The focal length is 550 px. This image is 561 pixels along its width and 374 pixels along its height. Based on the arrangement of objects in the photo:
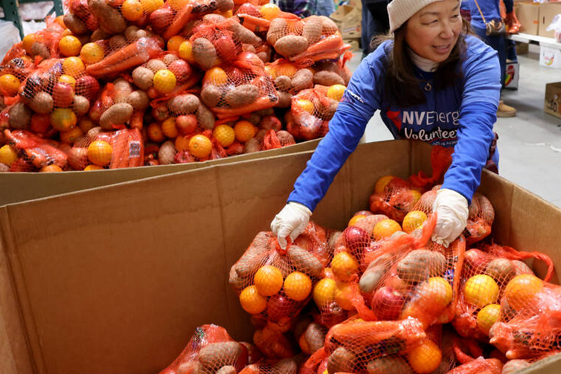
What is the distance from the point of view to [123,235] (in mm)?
1648

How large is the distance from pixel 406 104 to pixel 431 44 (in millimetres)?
234

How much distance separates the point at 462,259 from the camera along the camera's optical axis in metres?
1.41

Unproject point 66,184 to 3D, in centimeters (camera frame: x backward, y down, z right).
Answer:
(-203, -1, -75)

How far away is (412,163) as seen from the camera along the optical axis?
191 centimetres

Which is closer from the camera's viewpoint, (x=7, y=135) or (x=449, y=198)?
(x=449, y=198)

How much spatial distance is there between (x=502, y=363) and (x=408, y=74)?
0.91m

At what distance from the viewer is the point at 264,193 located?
5.89 feet

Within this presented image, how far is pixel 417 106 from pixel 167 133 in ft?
3.61

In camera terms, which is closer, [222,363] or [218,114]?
[222,363]

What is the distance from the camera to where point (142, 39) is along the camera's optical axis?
2.40 metres

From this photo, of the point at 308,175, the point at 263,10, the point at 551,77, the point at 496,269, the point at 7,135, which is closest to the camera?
the point at 496,269

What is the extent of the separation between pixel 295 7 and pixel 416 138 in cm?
290

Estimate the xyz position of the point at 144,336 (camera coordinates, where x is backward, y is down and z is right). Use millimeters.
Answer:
(-1764, 463, -417)

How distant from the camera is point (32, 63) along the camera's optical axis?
267 centimetres

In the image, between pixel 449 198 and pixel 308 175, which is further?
pixel 308 175

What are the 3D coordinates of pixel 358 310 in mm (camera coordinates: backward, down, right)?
(-1370, 307, 196)

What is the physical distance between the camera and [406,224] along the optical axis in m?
1.58

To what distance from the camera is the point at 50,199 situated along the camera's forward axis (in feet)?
5.00

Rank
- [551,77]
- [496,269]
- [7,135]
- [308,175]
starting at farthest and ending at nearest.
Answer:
[551,77] → [7,135] → [308,175] → [496,269]

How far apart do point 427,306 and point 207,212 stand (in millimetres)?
761

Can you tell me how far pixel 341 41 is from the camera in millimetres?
2650

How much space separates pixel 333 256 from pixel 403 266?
34 centimetres
